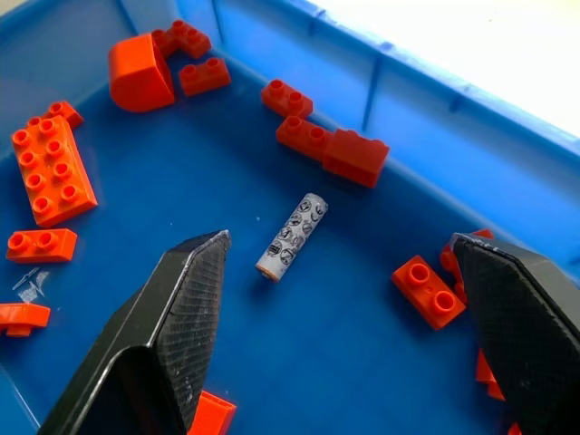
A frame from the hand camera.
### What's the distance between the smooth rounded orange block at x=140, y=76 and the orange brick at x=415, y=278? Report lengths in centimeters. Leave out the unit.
18.3

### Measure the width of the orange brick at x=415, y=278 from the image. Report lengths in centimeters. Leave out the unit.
1.6

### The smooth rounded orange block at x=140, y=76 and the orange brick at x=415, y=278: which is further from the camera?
smooth rounded orange block

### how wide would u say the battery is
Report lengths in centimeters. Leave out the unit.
1.2

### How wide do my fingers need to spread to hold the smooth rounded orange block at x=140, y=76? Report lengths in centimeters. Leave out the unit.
3.5

